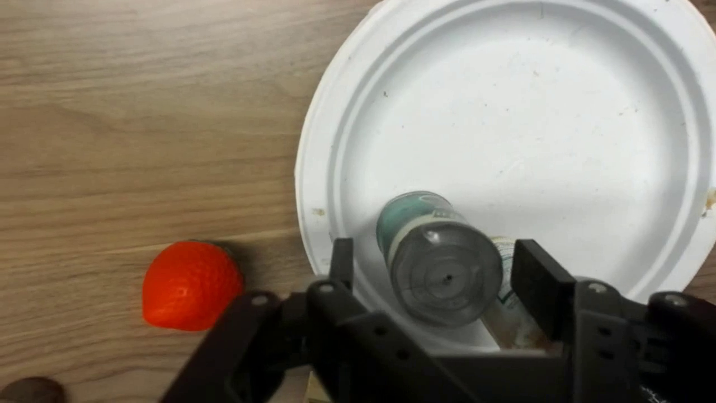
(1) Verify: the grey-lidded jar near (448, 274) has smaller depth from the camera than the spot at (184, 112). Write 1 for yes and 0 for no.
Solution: 1
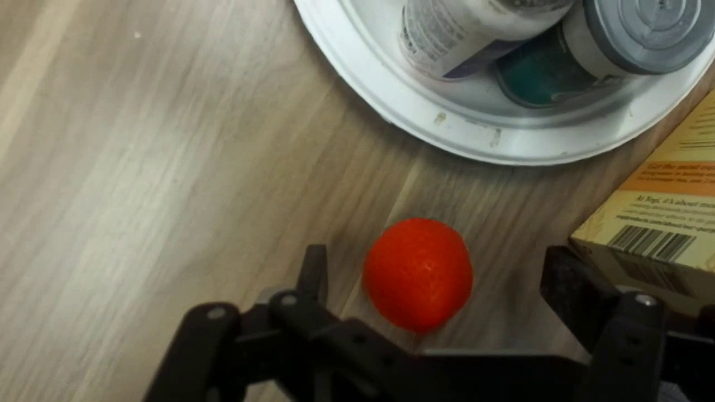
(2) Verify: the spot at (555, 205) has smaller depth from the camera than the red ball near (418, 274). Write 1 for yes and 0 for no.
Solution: 0
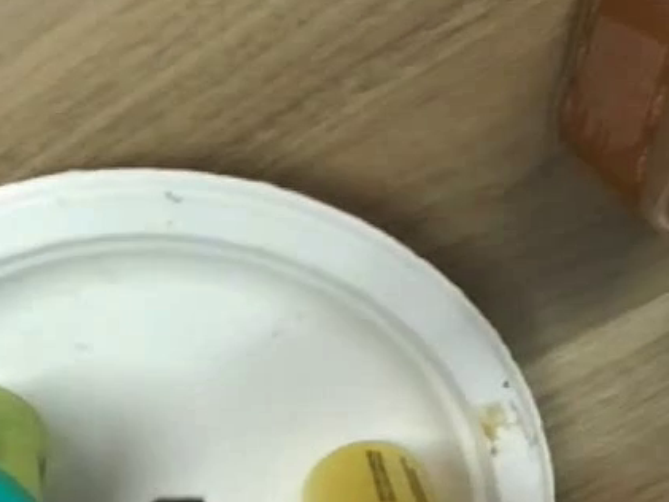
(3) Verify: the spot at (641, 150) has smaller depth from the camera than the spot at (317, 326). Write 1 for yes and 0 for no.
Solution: 1
